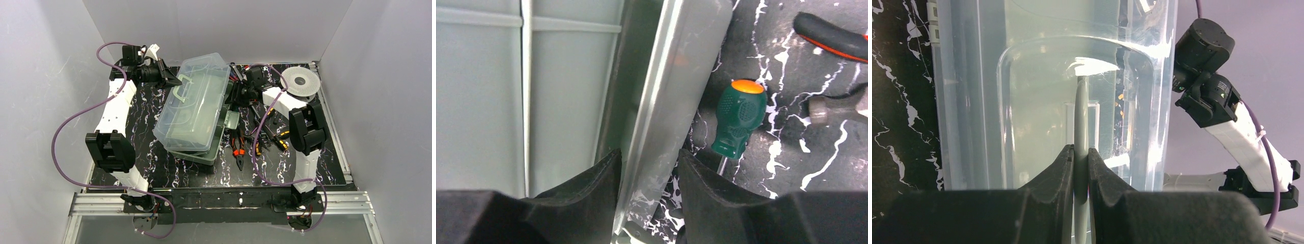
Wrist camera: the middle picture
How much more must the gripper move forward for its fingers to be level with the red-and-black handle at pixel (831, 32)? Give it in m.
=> about 0.036 m
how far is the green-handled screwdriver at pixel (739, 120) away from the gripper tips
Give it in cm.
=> about 6.6 cm
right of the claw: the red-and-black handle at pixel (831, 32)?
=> yes
